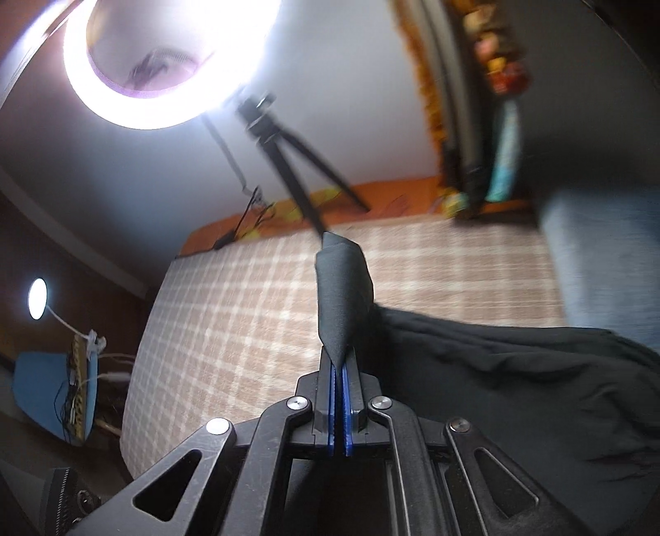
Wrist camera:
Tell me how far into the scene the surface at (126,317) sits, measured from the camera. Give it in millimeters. 1189 millimeters
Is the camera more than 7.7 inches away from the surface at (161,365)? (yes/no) yes
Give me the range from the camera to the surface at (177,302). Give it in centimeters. 44.3 centimeters
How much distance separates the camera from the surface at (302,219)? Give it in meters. 0.385 meters
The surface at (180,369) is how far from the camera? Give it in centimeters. 34.0 centimeters
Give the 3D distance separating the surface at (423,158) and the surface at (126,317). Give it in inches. 67.3 inches
